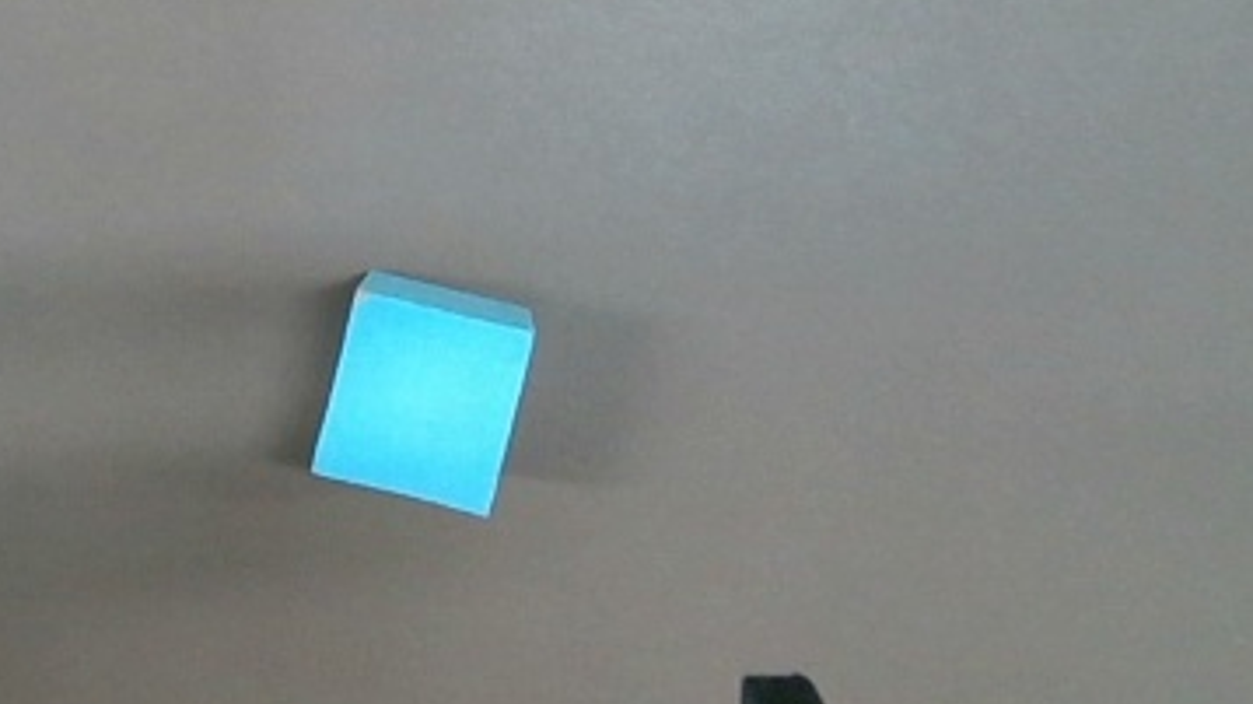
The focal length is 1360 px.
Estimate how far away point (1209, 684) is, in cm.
47.5
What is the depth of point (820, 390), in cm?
47.7
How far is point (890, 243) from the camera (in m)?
0.47
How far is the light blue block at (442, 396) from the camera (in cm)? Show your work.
Real size ≈ 5.8 cm
Endpoints: (336, 370), (516, 415)
Size in the image = √((516 - 336)² + (415 - 370)²) = 186 px
Distance from the camera = focal length × real size / size in the image = 1360 × 5.8 / 186 = 42.4 cm
